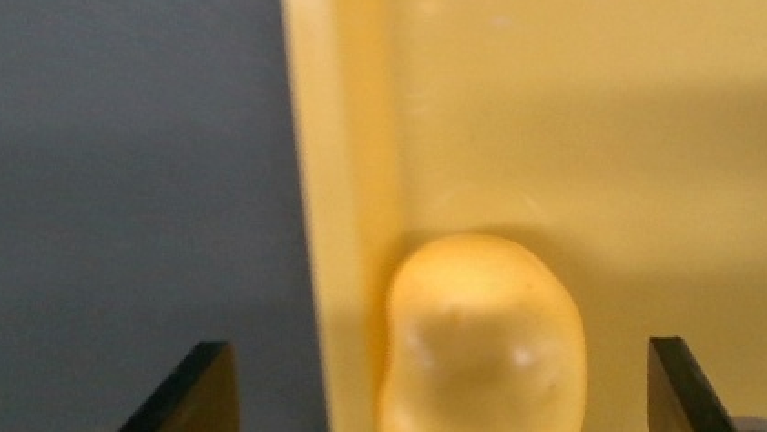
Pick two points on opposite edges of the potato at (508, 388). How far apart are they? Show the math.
Real span ≈ 6.0 cm
Endpoints: (384, 376), (585, 396)
Span in pixels = √((585 − 384)² + (396 − 376)²) = 202 px
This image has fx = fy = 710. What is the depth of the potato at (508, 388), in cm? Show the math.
Depth = focal length × real span / span in pixels = 710 × 6.0 / 202 = 21.1 cm
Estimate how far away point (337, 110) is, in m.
0.210
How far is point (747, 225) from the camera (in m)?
0.238
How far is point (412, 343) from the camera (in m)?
0.205
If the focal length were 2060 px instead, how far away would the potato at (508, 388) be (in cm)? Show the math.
Depth = focal length × real span / span in pixels = 2060 × 6.0 / 202 = 61.2 cm
